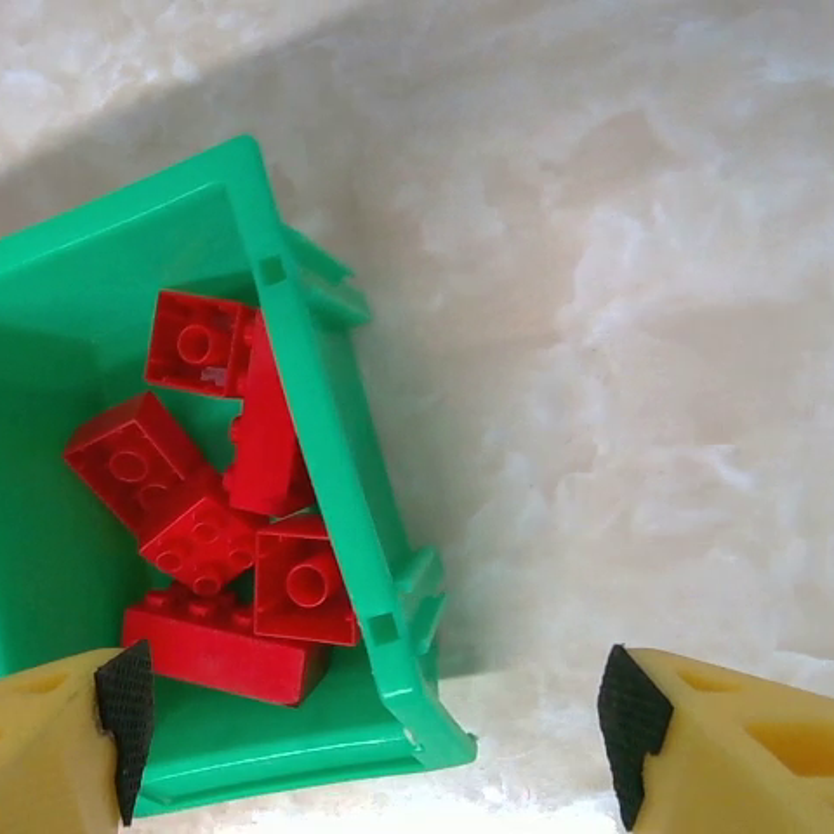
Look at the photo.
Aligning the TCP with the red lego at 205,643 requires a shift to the left.
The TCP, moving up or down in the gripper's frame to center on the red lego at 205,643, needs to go 8.5 cm down.
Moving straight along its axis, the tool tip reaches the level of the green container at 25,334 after 14.9 cm.
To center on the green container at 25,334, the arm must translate left.
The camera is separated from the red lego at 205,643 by 21.7 cm.
